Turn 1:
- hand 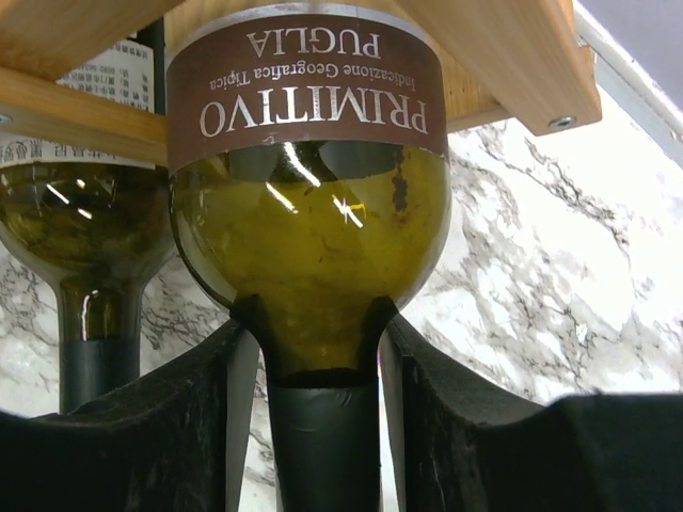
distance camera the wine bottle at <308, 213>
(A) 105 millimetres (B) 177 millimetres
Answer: (A) 105 millimetres
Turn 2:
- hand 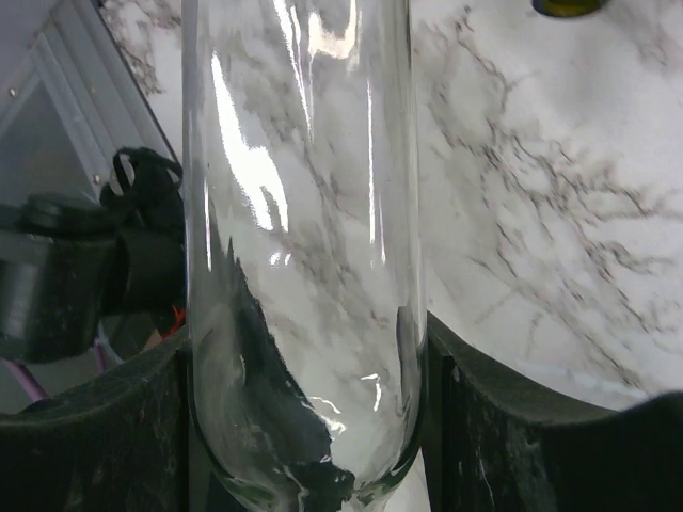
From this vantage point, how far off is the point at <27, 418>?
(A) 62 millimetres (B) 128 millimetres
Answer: (A) 62 millimetres
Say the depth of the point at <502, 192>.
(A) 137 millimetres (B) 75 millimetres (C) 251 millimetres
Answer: (C) 251 millimetres
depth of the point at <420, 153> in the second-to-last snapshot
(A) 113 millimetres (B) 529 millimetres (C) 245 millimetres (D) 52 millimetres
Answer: (A) 113 millimetres
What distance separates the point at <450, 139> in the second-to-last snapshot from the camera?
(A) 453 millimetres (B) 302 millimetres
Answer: (B) 302 millimetres
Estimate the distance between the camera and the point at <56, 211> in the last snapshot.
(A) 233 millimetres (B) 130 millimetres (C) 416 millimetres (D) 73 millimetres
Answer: (A) 233 millimetres
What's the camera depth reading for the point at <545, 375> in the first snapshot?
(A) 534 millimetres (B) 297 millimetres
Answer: (B) 297 millimetres
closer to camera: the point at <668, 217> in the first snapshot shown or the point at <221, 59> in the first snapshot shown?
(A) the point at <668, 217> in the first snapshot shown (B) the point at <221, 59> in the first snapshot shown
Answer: (B) the point at <221, 59> in the first snapshot shown
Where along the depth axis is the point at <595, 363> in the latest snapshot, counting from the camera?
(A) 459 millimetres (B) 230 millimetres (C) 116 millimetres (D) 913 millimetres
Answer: (B) 230 millimetres
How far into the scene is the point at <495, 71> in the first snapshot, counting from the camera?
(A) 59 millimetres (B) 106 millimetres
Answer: (B) 106 millimetres
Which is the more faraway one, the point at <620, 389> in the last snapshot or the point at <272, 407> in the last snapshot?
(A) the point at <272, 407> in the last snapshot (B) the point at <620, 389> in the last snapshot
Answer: (B) the point at <620, 389> in the last snapshot
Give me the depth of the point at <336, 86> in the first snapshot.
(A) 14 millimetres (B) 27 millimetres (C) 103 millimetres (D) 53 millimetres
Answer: (C) 103 millimetres
